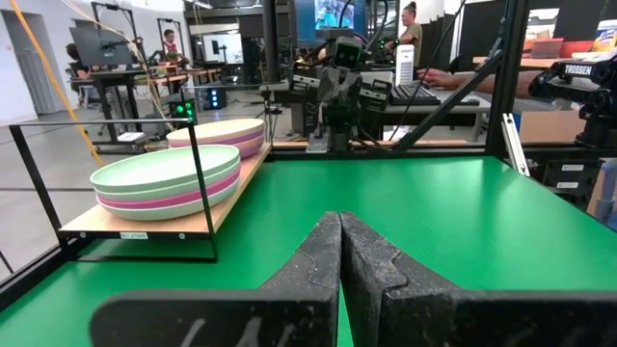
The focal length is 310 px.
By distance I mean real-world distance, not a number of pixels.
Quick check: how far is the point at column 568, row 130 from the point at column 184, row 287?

Roughly 210.3 cm.

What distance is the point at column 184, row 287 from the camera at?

Roughly 34.9 cm.

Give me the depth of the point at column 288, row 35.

Roughly 111.6 cm.

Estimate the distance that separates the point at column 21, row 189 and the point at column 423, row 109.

Roughly 349.6 cm.

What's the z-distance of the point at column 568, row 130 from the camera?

Roughly 170.4 cm.

